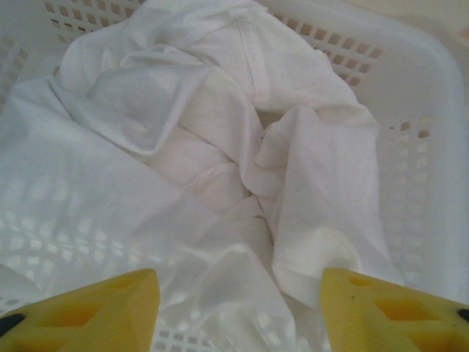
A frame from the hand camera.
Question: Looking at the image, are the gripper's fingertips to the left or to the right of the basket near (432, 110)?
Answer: left

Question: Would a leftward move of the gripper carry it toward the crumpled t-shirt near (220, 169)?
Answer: yes

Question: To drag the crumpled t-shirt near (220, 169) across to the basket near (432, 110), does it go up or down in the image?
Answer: up

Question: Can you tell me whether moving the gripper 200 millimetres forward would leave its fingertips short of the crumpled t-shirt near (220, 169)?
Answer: no

